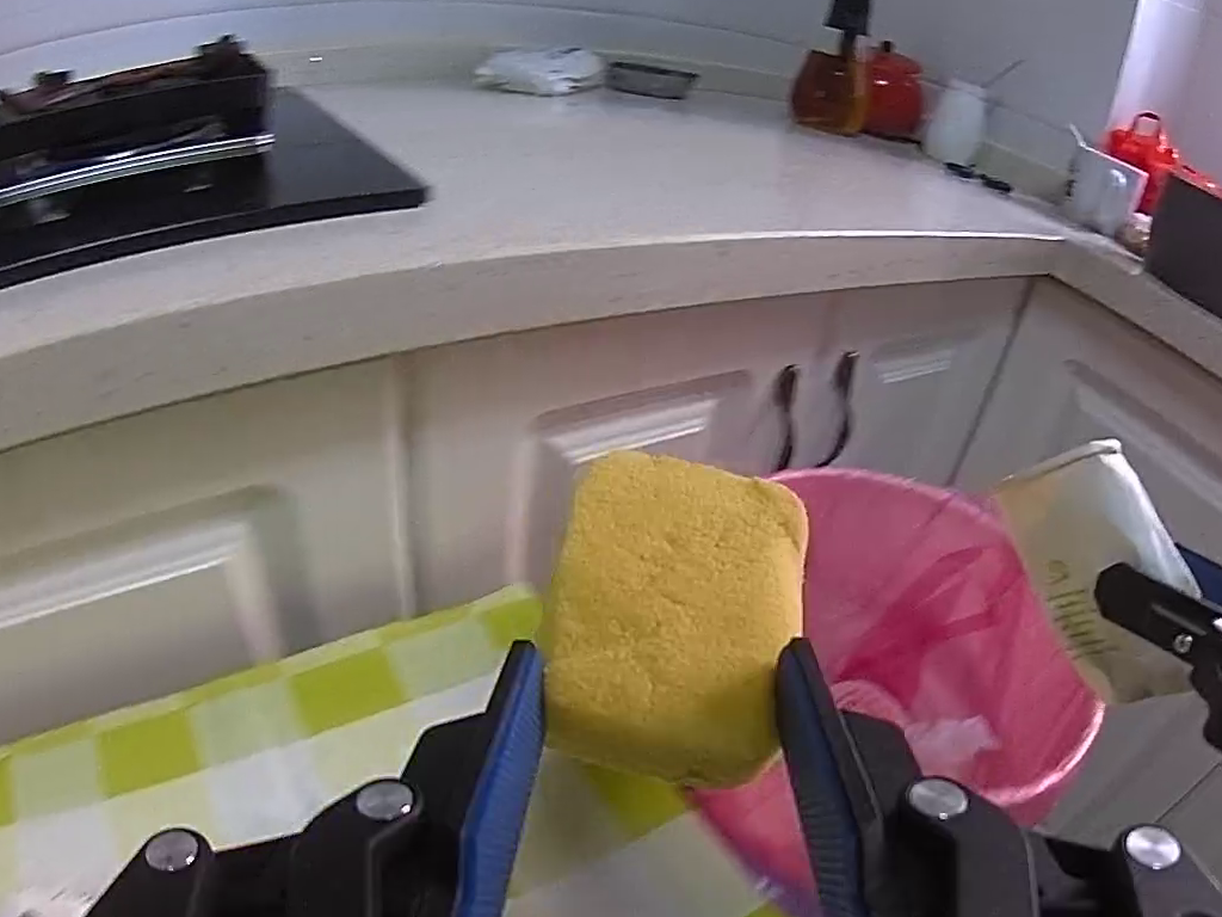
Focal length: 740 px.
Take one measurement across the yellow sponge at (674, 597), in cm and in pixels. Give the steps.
True span ≈ 6.2 cm
Edge pixels: (639, 775), (702, 464)
Span in the image = √((702 − 639)² + (775 − 464)²) = 317 px
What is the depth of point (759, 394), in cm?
49.5
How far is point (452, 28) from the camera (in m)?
0.716
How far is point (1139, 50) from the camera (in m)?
0.651
